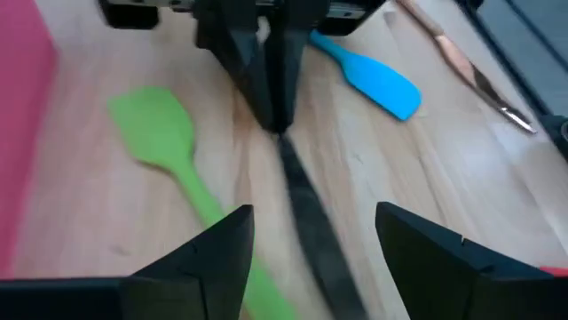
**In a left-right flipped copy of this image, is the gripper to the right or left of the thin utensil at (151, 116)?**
Left.

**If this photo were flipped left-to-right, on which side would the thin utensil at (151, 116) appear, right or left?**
Right.

